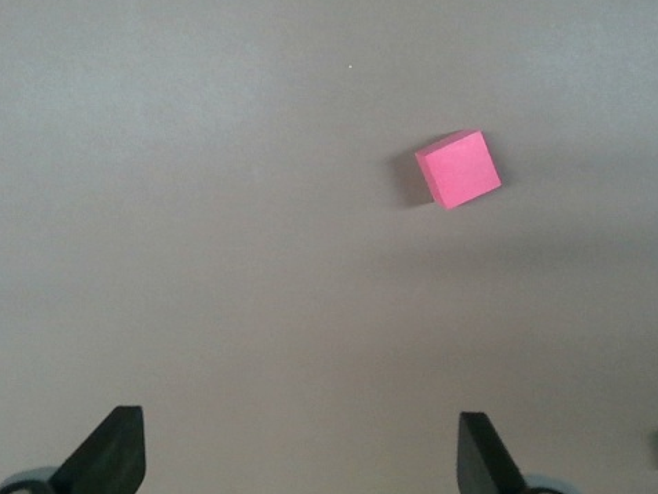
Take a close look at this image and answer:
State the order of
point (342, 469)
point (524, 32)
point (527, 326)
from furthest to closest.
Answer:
1. point (342, 469)
2. point (527, 326)
3. point (524, 32)

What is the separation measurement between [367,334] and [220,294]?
0.176 meters

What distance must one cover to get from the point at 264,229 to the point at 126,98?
201 mm

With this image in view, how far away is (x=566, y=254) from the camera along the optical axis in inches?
23.65

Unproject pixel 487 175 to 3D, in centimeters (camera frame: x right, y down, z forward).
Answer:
(15.6, -7.0, 52.4)

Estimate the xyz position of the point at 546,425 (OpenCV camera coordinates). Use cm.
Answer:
(26.7, 21.8, 65.0)

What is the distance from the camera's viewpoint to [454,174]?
1.717ft

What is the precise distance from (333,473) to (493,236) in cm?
35.0

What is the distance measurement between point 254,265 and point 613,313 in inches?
16.50

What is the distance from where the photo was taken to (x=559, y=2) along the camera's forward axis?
1.771 ft

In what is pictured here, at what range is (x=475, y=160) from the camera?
1.708ft

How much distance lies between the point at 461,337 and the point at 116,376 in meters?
0.410

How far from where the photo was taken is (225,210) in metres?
0.592

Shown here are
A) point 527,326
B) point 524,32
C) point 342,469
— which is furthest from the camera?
point 342,469

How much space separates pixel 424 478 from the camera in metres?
0.667

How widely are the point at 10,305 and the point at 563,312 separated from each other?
0.640m

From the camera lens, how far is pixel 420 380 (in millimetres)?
636

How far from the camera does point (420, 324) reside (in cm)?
62.1

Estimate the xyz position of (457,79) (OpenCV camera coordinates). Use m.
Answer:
(0.135, -0.177, 0.558)

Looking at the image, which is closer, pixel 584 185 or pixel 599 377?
pixel 584 185

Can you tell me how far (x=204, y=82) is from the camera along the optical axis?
56.0 centimetres

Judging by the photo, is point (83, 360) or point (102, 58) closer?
point (102, 58)

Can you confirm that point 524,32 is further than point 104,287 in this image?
No
